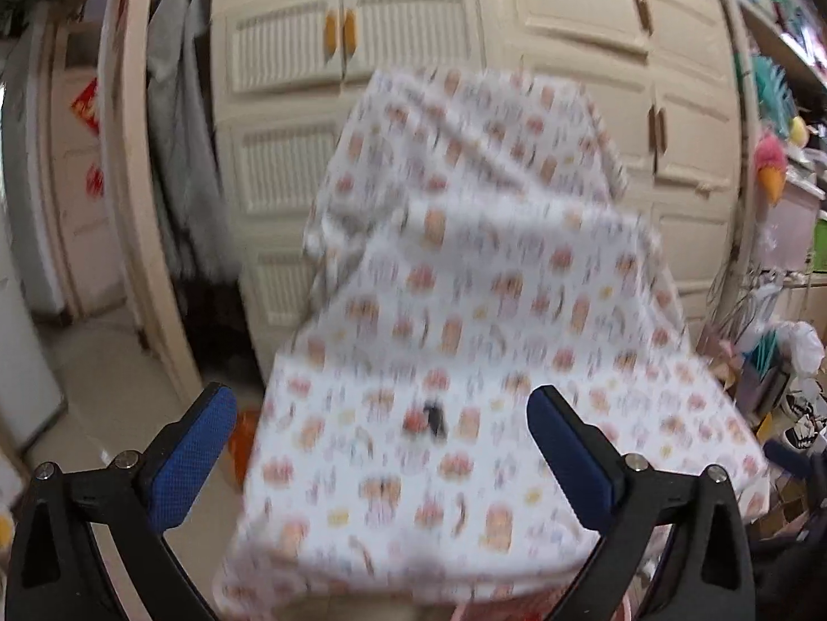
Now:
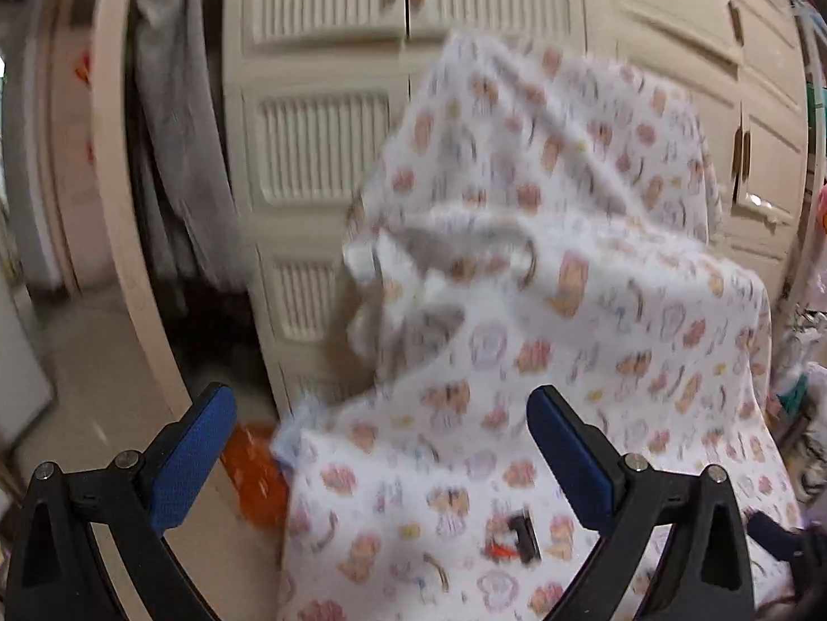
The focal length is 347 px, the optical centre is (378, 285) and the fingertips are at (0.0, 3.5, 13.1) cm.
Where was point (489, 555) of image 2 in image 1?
[406, 434]
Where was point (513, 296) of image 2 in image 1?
[397, 240]
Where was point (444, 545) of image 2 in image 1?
[372, 427]
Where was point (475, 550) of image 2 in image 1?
[396, 430]
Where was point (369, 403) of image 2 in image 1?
[315, 324]
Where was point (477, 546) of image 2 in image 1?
[397, 427]
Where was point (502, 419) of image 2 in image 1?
[407, 329]
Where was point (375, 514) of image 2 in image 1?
[323, 407]
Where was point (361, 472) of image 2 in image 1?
[315, 381]
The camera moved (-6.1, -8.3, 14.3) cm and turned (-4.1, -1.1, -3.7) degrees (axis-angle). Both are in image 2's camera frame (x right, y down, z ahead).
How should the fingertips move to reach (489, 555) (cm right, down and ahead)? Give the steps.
In image 1: (406, 434)
Lens distortion: too large to triangulate
Depth by eye ≈ 20.1 cm
Right of the camera ≈ 8.7 cm
Down from the camera ≈ 21.3 cm
Offset = (right, down, depth) - fingertips = (8.7, 21.3, 20.1) - (0.0, 3.5, 13.1) = (8.7, 17.8, 7.0) cm
Is that point where the fingertips would close? no
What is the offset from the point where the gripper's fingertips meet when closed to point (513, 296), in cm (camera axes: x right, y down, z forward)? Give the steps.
In image 1: (397, 240)
Lens distortion: too large to triangulate
Depth by eye ≈ 22.0 cm
Right of the camera ≈ 9.1 cm
Down from the camera ≈ 0.8 cm
Offset = (right, down, depth) - fingertips = (9.1, 0.8, 22.0) - (0.0, 3.5, 13.1) = (9.1, -2.7, 8.9) cm
Is that point where the fingertips would close? no
